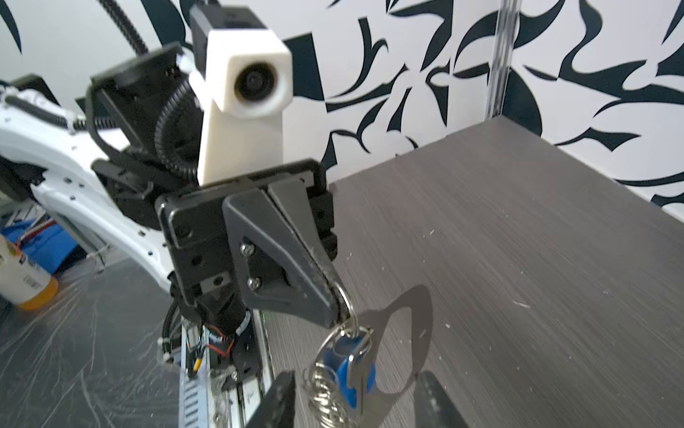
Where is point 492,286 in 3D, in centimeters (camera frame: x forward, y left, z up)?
(49.6, -24.1, -10.9)

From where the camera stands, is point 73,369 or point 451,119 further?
point 451,119

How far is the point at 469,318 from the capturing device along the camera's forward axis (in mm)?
468

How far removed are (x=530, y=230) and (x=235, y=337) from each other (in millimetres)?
531

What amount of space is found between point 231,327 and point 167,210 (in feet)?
1.203

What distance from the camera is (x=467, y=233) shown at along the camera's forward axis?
0.577 metres

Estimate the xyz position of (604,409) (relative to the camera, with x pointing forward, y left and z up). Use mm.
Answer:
(363, -311, -216)

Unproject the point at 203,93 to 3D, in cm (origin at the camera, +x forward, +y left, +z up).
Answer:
(15.7, 6.8, 5.5)

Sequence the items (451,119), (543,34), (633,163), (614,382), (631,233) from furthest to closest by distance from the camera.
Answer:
(451,119) > (543,34) > (633,163) > (631,233) > (614,382)

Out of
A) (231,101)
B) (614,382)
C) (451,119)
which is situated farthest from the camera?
(451,119)

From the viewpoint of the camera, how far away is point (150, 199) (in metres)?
0.269

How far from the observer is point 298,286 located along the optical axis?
161 millimetres

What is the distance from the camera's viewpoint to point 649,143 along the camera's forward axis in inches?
21.70

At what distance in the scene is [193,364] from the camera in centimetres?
48.8

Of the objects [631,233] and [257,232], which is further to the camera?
[631,233]

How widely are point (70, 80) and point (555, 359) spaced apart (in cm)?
83.6

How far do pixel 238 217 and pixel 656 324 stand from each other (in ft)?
1.846

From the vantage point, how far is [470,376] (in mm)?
415

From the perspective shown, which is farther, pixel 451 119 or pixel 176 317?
pixel 451 119

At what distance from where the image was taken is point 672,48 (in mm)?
478

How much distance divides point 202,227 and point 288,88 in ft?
0.261

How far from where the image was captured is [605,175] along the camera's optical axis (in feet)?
2.117

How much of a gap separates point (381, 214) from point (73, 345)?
578 millimetres
